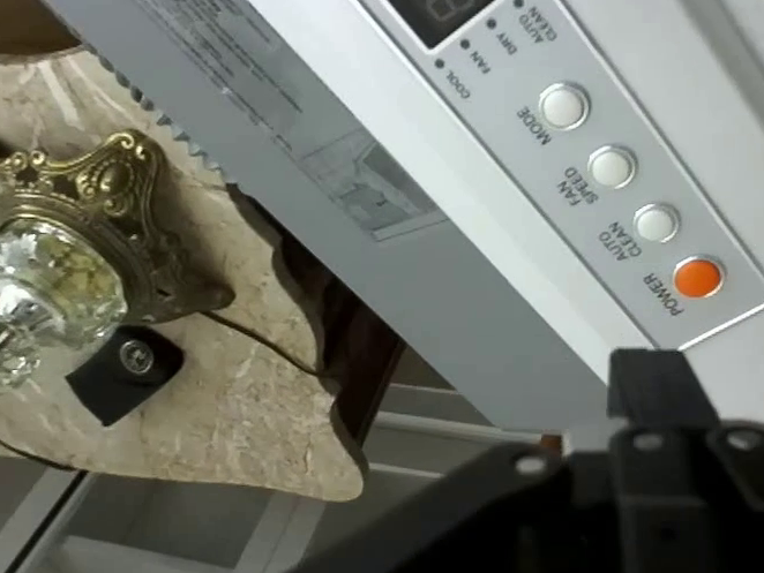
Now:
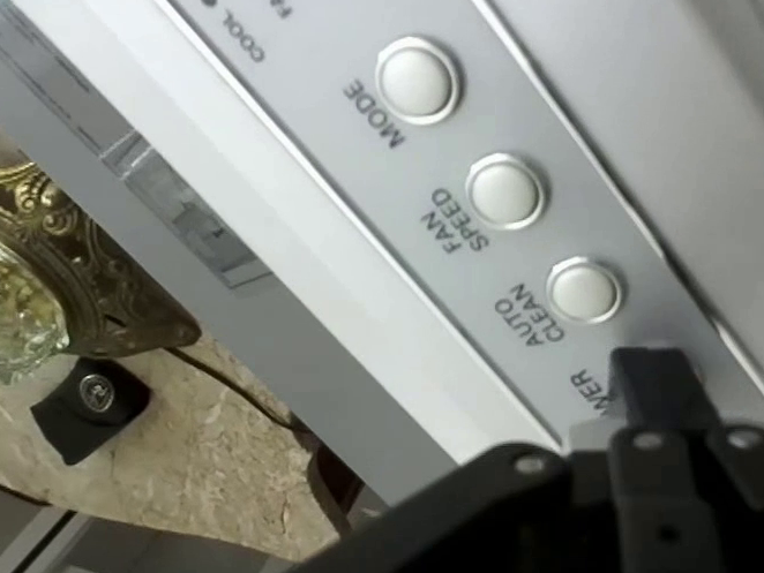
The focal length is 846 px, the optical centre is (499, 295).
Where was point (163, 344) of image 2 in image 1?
[201, 308]
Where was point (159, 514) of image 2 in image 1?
[185, 467]
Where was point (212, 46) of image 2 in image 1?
[437, 90]
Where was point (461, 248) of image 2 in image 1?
[580, 202]
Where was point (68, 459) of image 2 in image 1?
[104, 421]
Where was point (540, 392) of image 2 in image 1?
[623, 290]
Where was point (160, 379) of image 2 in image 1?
[193, 341]
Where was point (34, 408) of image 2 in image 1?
[69, 377]
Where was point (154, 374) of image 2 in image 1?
[187, 336]
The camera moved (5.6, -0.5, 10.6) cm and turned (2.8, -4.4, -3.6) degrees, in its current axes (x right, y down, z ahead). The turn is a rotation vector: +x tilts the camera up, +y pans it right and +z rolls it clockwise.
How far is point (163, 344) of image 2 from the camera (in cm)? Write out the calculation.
Same point in image 1: (201, 308)
Lens distortion: small
Corrected for the turn = (201, 308) rotated by (-2.8, 4.4, 3.6) degrees = (270, 332)
Shift in x = 270 - 163 = 107 px
Pixels from centre = 270 - 499 = -229 px
Depth = (focal length × move right - pixels from centre × move ahead) / shift = (846 × 5.6 - (-229) × 10.6) / 107 = (4737.6 - (-2427.4)) / 107 = 7165 / 107 = 67.0 cm
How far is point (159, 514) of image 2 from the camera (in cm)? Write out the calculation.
Same point in image 1: (185, 467)
Lens distortion: small
Corrected for the turn = (185, 467) rotated by (-2.8, 4.4, 3.6) degrees = (243, 488)
Shift in x = 243 - 159 = 84 px
Pixels from centre = 243 - 499 = -256 px
Depth = (focal length × move right - pixels from centre × move ahead) / shift = (846 × 5.6 - (-256) × 10.6) / 84 = (4737.6 - (-2713.6)) / 84 = 7451.2 / 84 = 88.7 cm
